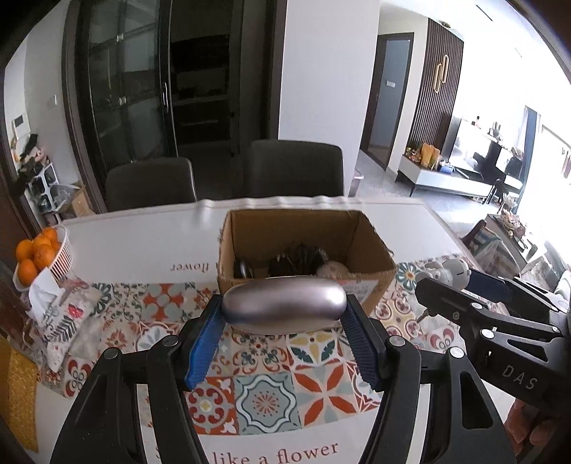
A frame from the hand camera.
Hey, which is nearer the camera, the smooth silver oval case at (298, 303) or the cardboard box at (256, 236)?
the smooth silver oval case
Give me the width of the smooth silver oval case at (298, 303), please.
2.8 centimetres
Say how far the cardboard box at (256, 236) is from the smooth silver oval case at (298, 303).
29.6 centimetres
